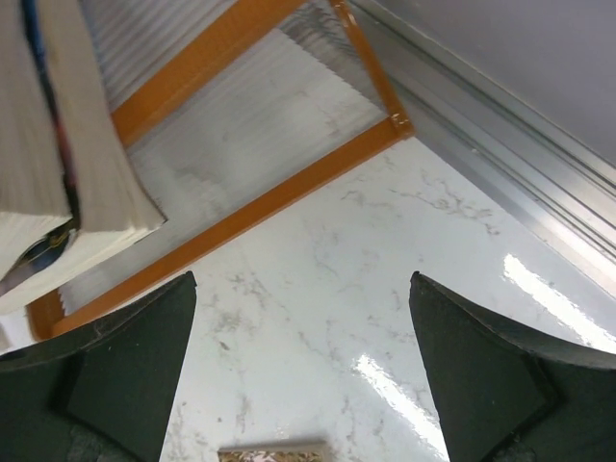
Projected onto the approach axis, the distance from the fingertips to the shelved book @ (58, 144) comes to 8 cm.
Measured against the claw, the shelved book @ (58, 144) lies left.
